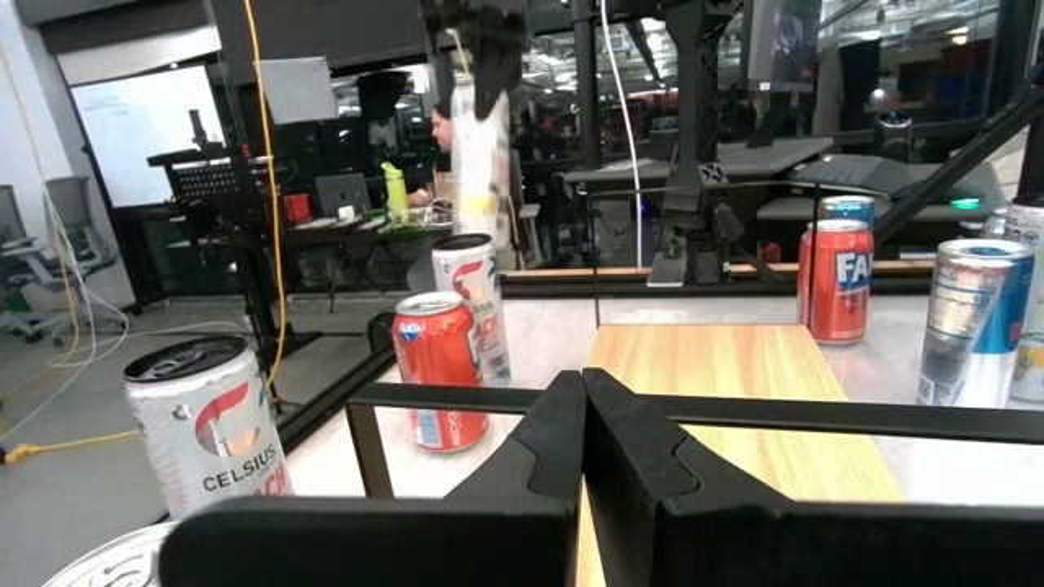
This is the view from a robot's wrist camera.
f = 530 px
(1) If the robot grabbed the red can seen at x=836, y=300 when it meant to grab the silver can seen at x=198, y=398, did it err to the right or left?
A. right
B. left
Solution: A
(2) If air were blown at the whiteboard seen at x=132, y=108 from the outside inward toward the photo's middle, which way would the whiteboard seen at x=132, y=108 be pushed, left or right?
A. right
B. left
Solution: A
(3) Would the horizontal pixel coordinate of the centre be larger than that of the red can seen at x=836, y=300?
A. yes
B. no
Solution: B
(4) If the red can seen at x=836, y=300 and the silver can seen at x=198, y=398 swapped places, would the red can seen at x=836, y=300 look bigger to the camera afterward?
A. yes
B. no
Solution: A
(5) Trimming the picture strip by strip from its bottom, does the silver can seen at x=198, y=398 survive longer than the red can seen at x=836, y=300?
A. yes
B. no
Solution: B
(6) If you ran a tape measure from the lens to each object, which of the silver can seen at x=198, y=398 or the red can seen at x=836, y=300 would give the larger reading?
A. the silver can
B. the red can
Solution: B
